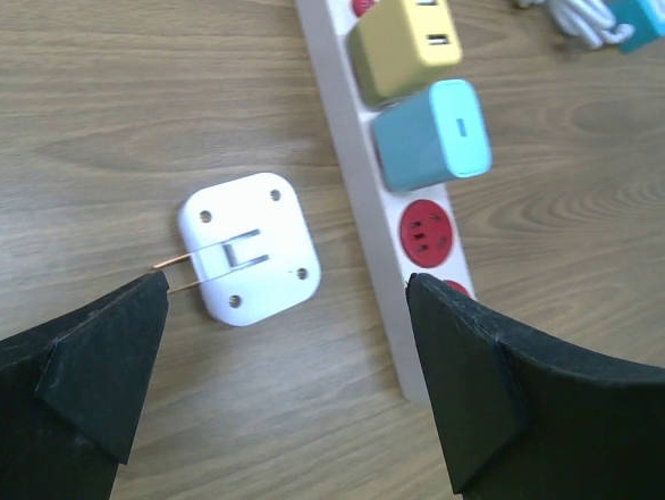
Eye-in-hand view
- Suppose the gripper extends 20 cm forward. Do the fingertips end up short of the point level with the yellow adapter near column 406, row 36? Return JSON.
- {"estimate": false}
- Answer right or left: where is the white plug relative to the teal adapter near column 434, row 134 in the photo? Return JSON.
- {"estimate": "left"}
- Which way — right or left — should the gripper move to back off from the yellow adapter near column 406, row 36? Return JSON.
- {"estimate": "left"}
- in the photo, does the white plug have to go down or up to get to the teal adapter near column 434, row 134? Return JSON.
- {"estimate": "up"}
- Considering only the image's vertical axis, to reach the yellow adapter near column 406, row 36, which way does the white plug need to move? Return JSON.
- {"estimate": "up"}
